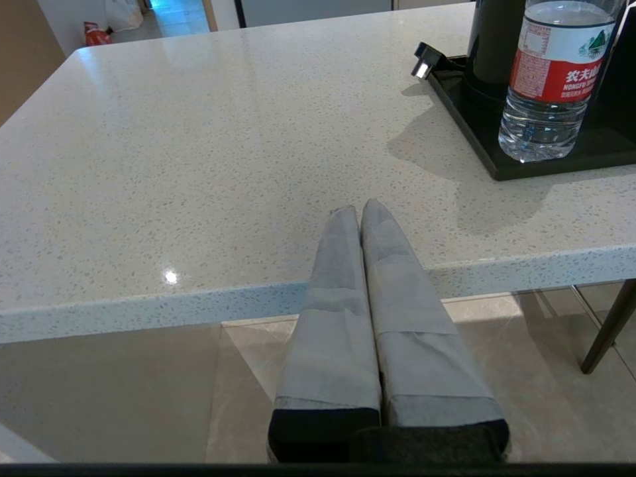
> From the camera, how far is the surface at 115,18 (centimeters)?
~353.8 centimeters
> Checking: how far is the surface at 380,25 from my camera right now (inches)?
~27.8 inches
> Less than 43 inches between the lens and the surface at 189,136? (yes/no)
yes
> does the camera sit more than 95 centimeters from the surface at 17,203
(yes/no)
no
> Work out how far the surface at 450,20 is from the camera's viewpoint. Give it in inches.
~27.1 inches
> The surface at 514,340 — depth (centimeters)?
~127.5 centimeters
